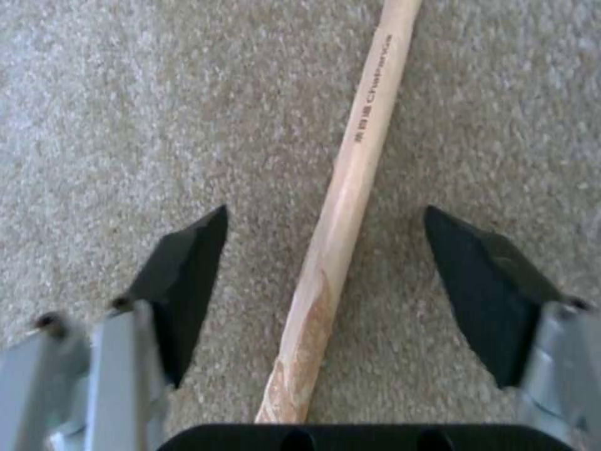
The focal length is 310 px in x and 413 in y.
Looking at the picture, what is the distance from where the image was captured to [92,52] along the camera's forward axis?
0.171 meters

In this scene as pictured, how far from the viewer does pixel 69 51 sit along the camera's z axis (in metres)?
0.175

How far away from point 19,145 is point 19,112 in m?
0.015

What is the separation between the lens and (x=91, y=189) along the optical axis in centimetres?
16.1

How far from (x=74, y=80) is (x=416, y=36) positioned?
0.607 feet

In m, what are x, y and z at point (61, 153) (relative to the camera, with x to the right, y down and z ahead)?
(-0.134, -0.030, 0.168)

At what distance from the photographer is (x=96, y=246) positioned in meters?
0.157

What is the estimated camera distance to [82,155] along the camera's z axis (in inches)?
6.48

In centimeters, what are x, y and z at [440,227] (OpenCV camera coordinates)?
(5.3, 0.1, 11.4)

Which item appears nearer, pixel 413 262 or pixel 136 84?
pixel 413 262

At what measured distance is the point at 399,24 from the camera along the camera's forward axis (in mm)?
134

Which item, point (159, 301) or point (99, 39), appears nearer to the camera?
point (159, 301)

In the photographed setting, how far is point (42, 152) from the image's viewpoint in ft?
0.563

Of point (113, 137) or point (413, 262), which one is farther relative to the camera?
point (113, 137)

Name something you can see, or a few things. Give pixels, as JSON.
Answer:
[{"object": "wooden stick", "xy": [350, 170]}]

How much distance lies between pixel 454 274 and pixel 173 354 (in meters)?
0.096

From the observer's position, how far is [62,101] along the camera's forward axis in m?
0.172
